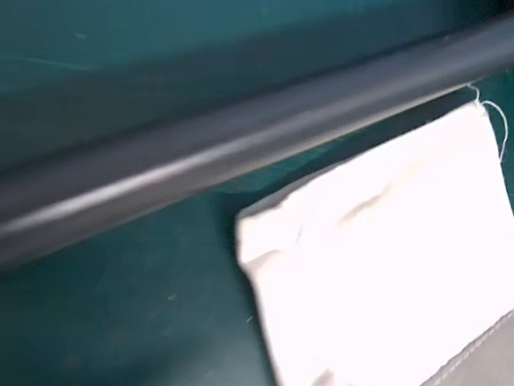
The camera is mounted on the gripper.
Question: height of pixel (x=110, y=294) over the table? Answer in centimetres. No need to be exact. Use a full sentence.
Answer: Pixel (x=110, y=294) is 0 centimetres above the table.

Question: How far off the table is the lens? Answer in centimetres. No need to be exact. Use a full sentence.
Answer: The lens's height over the table is 14 centimetres.

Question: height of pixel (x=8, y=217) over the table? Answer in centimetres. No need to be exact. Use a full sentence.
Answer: Measured up from the table, pixel (x=8, y=217) is at 2 centimetres.

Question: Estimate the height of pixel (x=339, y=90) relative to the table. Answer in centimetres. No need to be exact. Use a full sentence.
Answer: Pixel (x=339, y=90) is 3 centimetres above the table.

